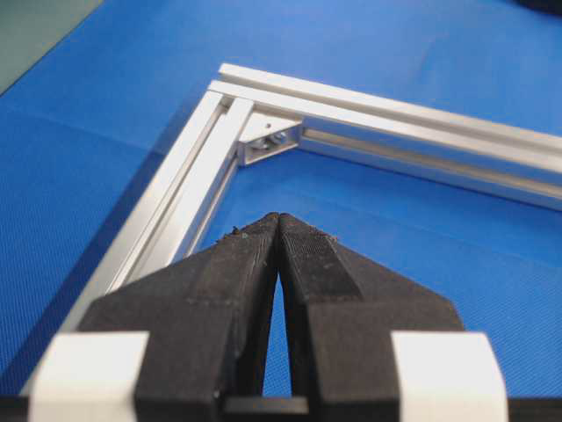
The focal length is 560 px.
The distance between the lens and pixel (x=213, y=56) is 14.6 inches.
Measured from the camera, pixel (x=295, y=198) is 11.4 inches away.
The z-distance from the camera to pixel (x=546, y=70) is 15.8 inches.
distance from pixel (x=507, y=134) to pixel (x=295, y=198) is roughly 5.0 inches
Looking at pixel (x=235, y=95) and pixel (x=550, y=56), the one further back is pixel (x=550, y=56).
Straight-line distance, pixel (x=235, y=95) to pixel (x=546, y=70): 9.7 inches.
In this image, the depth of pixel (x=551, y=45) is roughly 16.6 inches.
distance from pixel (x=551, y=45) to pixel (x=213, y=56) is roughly 10.1 inches
